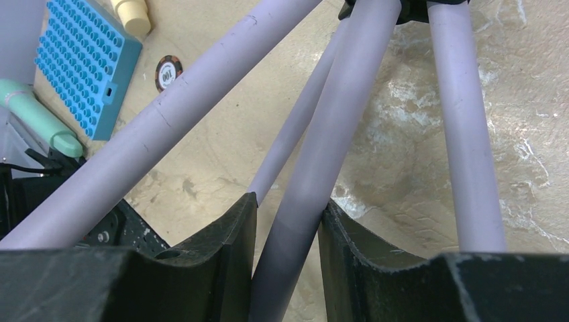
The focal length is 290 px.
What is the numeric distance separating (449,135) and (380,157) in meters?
0.08

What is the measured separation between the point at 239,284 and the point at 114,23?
1.134 feet

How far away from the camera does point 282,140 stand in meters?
0.18

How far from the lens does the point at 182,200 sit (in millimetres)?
283

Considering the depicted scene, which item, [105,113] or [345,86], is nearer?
[345,86]

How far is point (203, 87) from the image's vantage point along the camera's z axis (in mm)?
84

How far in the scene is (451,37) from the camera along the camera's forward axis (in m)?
0.10

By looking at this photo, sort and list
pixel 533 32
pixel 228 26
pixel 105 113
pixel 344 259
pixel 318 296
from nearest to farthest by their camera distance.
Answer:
pixel 344 259, pixel 533 32, pixel 318 296, pixel 228 26, pixel 105 113

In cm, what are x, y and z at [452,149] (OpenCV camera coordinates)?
(5.5, -0.5, 9.7)

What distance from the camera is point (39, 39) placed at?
1.277 feet

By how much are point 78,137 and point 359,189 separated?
39.1cm

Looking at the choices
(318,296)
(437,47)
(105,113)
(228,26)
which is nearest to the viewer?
(437,47)

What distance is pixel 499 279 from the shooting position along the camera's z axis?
0.109 ft

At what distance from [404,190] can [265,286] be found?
0.348 ft

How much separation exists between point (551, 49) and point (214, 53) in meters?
0.16

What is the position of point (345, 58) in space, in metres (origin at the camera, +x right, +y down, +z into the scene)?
(0.021, -0.041, 0.111)

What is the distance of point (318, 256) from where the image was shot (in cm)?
20.8

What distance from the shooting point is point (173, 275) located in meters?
0.04

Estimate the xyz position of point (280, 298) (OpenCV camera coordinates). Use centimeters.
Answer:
(-0.4, 5.1, 11.2)

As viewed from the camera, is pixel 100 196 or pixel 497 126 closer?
pixel 100 196

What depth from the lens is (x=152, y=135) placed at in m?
0.08

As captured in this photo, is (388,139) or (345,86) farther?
(388,139)

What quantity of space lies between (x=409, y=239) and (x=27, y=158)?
0.57 m
